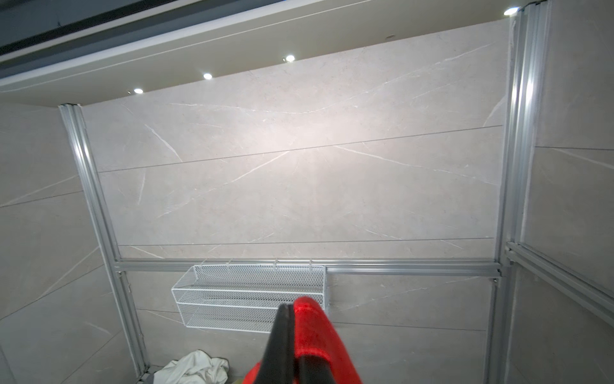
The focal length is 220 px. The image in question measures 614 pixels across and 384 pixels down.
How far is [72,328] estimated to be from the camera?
2.205 feet

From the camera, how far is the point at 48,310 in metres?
0.62

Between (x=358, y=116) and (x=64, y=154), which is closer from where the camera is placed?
(x=358, y=116)

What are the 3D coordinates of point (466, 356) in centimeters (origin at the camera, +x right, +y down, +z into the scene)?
(48.4, 42.9, 59.9)

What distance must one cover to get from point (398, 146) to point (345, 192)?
0.17 metres

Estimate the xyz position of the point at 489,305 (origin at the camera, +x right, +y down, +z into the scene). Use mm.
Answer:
(513, 276, 563)

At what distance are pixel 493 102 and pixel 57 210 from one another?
1.21 m

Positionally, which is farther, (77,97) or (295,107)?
(77,97)

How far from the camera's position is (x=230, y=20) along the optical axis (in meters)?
0.34

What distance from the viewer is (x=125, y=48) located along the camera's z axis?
0.39m

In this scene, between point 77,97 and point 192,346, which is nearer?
point 77,97

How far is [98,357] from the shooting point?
2.413 feet

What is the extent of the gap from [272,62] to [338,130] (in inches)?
8.82

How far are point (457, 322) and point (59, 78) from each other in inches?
43.97

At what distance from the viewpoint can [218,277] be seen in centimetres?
68.9

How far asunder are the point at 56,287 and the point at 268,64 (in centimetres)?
86.7

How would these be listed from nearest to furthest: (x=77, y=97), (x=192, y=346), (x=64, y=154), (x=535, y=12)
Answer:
1. (x=535, y=12)
2. (x=77, y=97)
3. (x=64, y=154)
4. (x=192, y=346)

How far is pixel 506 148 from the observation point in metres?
0.49

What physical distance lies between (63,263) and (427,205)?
42.27 inches

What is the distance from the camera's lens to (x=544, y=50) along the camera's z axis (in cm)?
41.2

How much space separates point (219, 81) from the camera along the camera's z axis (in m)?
0.58

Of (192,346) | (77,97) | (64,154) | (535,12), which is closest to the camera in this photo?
(535,12)

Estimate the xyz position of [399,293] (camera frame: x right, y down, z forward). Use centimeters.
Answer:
(29.8, 26.8, 60.5)
